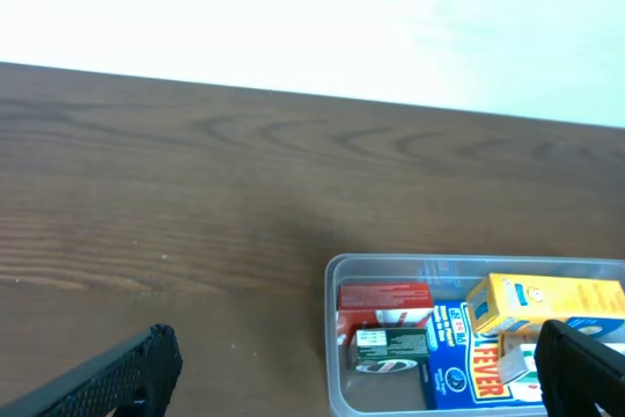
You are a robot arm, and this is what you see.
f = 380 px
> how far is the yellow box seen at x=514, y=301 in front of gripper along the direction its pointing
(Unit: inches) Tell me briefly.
About 7.8 inches along the axis.
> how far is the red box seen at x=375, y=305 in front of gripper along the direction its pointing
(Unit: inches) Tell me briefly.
About 7.4 inches along the axis.
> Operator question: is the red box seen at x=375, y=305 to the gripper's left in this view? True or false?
False
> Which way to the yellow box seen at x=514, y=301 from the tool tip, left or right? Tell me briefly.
The yellow box seen at x=514, y=301? right.
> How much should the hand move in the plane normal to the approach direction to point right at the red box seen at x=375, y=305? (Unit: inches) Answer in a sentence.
The alignment correction needed for the red box seen at x=375, y=305 in the end effector's frame is 0.9 inches right and 5.8 inches down.
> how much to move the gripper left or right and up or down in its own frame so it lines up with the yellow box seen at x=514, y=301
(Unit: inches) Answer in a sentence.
The gripper should go 5.9 inches right and 6.0 inches down.
